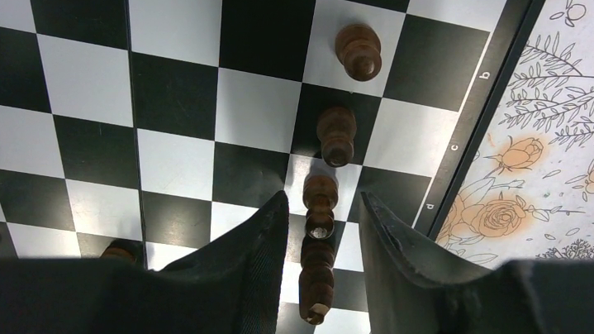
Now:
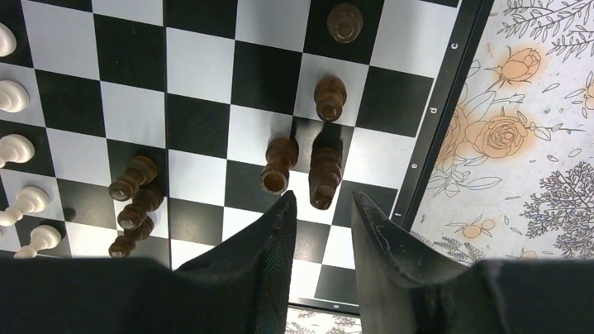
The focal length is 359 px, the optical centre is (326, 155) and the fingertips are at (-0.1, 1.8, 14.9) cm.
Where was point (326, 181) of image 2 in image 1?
[319, 296]
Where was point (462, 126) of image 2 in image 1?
[458, 209]
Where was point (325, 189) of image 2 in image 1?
[317, 306]
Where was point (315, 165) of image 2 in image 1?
[306, 267]
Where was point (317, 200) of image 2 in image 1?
[310, 318]
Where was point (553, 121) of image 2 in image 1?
[552, 203]
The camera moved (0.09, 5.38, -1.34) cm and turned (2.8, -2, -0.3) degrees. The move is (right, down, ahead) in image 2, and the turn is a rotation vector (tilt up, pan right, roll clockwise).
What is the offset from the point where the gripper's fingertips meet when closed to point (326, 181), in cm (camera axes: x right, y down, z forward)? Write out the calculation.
In image 1: (319, 296)
Lens distortion: small
Corrected for the turn = (319, 296) rotated by (-2.8, 2, 0.3) degrees = (331, 317)
Parallax in y = 317 − 181 = 136 px
Pixels from centre = 317 − 155 = 162 px
Depth = (focal length × move down − pixels from centre × move ahead) / parallax = (359 × 5.38 − 162 × (-1.34)) / 136 = (1931.42 − (-217.08)) / 136 = 2148.5 / 136 = 15.8 cm
Right of the camera = (x − centre x) × depth / focal length = (326 − 326) × 15.8 / 359 = 0.0 cm
Down from the camera = (y − centre y) × depth / focal length = (181 − 155) × 15.8 / 359 = 1.1 cm
From the fingertips = (right, down, depth) − fingertips = (0.0, 1.1, 15.8) − (-0.1, 1.8, 14.9) = (0.1, -0.7, 0.9) cm
Between the fingers? maybe
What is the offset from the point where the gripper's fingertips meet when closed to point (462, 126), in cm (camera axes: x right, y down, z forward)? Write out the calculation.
In image 1: (458, 209)
Lens distortion: small
Corrected for the turn = (458, 209) rotated by (-2.8, 2, 0.3) degrees = (473, 229)
Parallax in y = 229 − 126 = 103 px
Pixels from centre = 229 − 155 = 74 px
Depth = (focal length × move down − pixels from centre × move ahead) / parallax = (359 × 5.38 − 74 × (-1.34)) / 103 = (1931.42 − (-99.16)) / 103 = 2030.58 / 103 = 19.7 cm
Right of the camera = (x − centre x) × depth / focal length = (462 − 326) × 19.7 / 359 = 7.5 cm
Down from the camera = (y − centre y) × depth / focal length = (126 − 155) × 19.7 / 359 = -1.6 cm
From the fingertips = (right, down, depth) − fingertips = (7.5, -1.6, 19.7) − (-0.1, 1.8, 14.9) = (7.6, -3.4, 4.8) cm
Between the fingers? no
